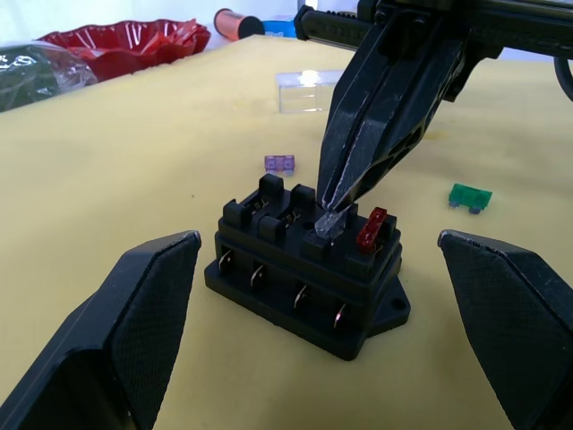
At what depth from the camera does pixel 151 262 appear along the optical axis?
0.237ft

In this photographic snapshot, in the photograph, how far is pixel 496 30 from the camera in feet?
0.38

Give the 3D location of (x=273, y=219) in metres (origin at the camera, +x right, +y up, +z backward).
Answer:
(-0.004, -0.003, -0.125)

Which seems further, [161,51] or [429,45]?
[161,51]

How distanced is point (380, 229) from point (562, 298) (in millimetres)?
62

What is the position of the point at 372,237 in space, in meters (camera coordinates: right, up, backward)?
(0.029, -0.009, -0.115)

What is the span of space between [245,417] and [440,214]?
135 millimetres

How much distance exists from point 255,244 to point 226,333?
3.4 centimetres

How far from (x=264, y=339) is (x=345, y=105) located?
0.280 feet

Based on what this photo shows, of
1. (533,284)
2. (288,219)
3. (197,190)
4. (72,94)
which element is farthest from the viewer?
(72,94)

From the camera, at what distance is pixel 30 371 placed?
0.178 feet

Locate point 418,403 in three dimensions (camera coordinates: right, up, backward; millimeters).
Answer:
(40, -58, -104)

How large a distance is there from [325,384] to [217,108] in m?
0.26

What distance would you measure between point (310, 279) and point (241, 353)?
1.39 inches

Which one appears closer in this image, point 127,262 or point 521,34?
point 127,262

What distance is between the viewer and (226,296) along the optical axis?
0.463ft

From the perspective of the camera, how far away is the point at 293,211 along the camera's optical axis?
0.453 ft

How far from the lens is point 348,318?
4.66 inches

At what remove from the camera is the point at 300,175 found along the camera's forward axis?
218 mm

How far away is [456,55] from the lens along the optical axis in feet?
0.38

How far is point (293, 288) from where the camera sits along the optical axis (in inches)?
5.01

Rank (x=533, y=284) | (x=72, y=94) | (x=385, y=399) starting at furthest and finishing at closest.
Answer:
(x=72, y=94), (x=385, y=399), (x=533, y=284)

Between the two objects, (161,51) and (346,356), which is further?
(161,51)
